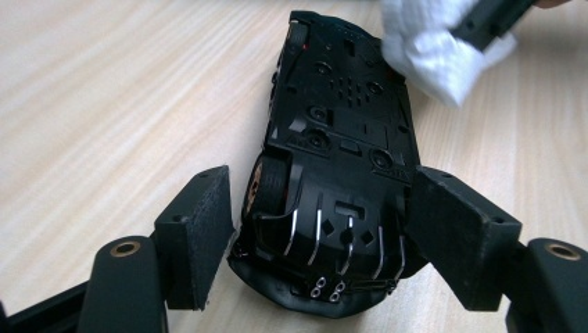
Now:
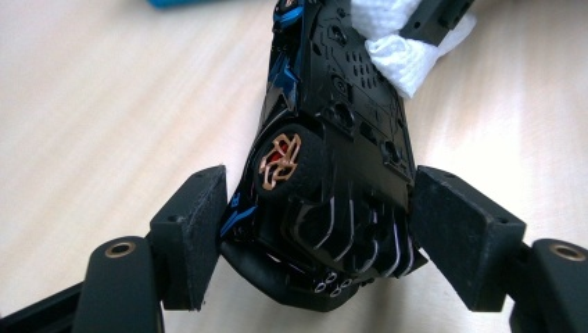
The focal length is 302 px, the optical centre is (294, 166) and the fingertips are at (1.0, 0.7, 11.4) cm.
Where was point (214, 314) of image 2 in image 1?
[219, 316]
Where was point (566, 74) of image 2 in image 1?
[552, 119]
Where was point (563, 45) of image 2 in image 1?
[549, 95]
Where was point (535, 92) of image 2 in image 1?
[528, 131]
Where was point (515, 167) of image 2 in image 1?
[510, 193]
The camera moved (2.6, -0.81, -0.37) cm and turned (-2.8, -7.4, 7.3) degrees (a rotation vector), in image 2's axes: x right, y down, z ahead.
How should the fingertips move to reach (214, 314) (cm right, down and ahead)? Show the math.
In image 1: (219, 316)
Lens distortion: small
Without the rotation = (219, 316) rotated by (2.8, 7.4, -7.3) degrees = (278, 301)
Shift in x = 278 − 214 = 64 px
Pixels from centre = 278 − 294 = -16 px
Depth = (focal length × move right − pixels from centre × move ahead) ÷ shift = (302 × 2.6 − (-16) × (-0.37)) ÷ 64 = (785.2 − 5.92) ÷ 64 = 779.28 ÷ 64 = 12.2 cm
Right of the camera = (x − centre x) × depth ÷ focal length = (214 − 294) × 12.2 ÷ 302 = -3.2 cm
Down from the camera = (y − centre y) × depth ÷ focal length = (314 − 166) × 12.2 ÷ 302 = 6.0 cm
Offset = (right, down, depth) − fingertips = (-3.2, 6.0, 12.2) − (1.0, 0.7, 11.4) = (-4.2, 5.3, 0.8) cm
Between the fingers? no
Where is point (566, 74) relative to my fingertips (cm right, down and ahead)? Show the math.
In image 1: (552, 119)
Lens distortion: small
Without the rotation = (552, 119) rotated by (2.8, 7.4, -7.3) degrees = (621, 56)
Shift in x = 621 − 566 = 55 px
Pixels from centre = 621 − 294 = 327 px
Depth = (focal length × move right − pixels from centre × move ahead) ÷ shift = (302 × 2.6 − 327 × (-0.37)) ÷ 55 = (785.2 − (-120.99)) ÷ 55 = 906.19 ÷ 55 = 16.5 cm
Right of the camera ≈ 15.0 cm
Down from the camera ≈ -5.1 cm
Offset = (right, down, depth) − fingertips = (15.0, -5.1, 16.5) − (1.0, 0.7, 11.4) = (14.0, -5.8, 5.1) cm
Between the fingers? no
